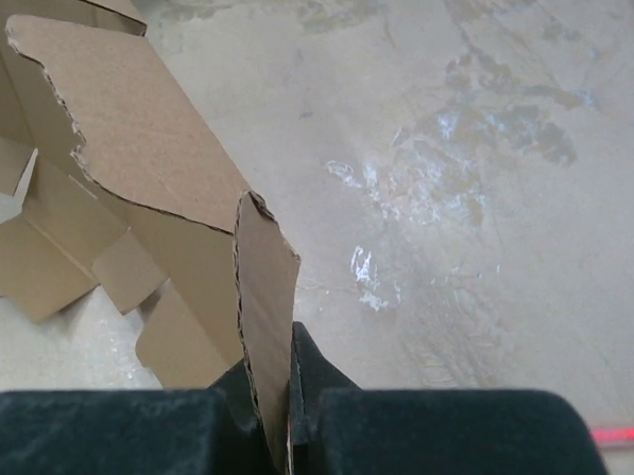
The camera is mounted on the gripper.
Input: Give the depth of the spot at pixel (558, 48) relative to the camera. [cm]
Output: 37.6 cm
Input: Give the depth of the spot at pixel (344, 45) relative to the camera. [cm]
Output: 40.5 cm
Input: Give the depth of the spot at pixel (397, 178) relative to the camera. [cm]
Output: 33.2 cm
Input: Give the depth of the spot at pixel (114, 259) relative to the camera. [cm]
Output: 30.1 cm
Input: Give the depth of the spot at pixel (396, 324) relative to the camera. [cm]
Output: 28.2 cm
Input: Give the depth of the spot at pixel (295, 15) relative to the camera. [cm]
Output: 43.2 cm
